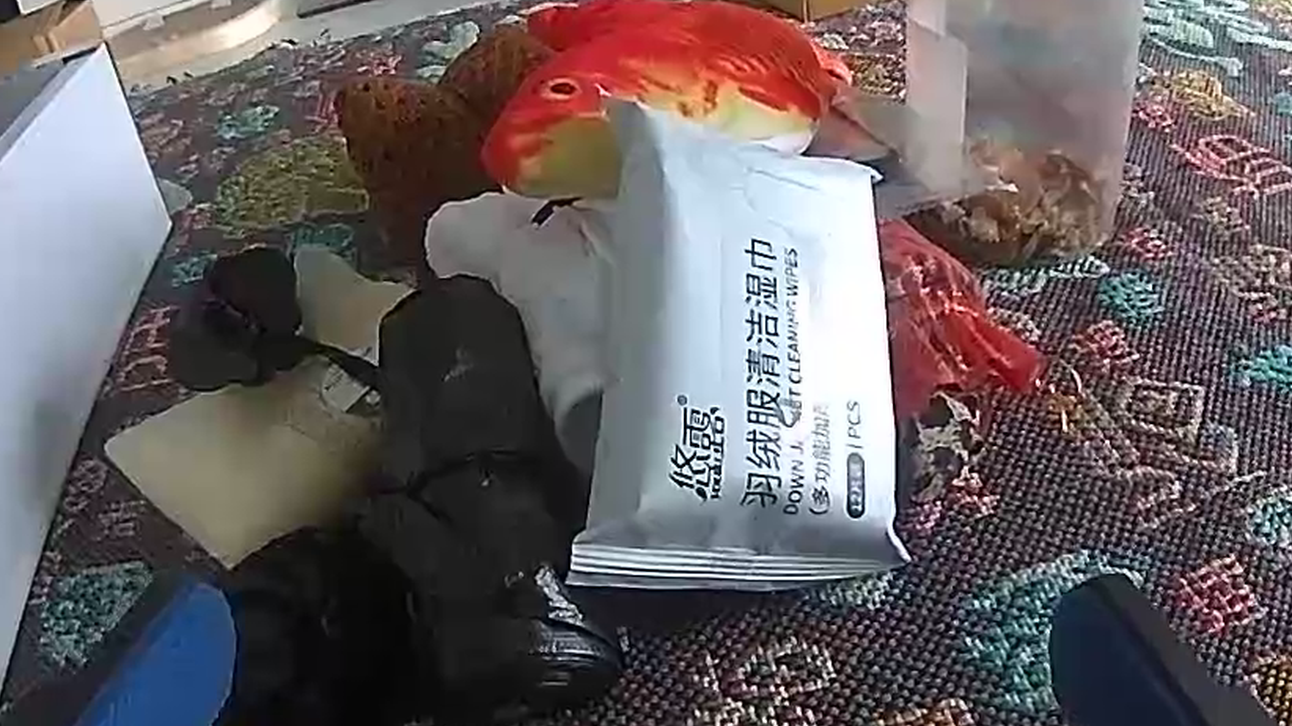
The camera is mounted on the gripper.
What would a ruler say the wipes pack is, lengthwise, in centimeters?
approx. 10.7 cm
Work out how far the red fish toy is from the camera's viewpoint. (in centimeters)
approx. 27.2 cm
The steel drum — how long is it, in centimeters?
not in this picture
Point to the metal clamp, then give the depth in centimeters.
no metal clamp visible
